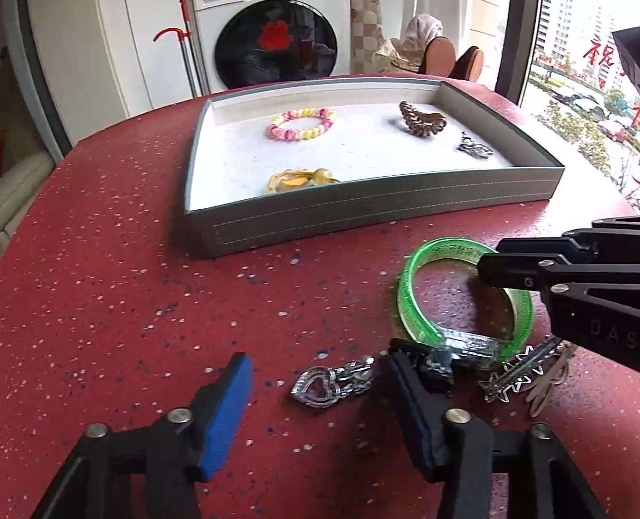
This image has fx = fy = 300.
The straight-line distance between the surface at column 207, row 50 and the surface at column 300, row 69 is 39.0 cm.
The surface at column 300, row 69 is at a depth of 104.7 cm.
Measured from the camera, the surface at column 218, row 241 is 15.9 cm away.
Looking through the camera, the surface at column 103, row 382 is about 11.7 cm away.
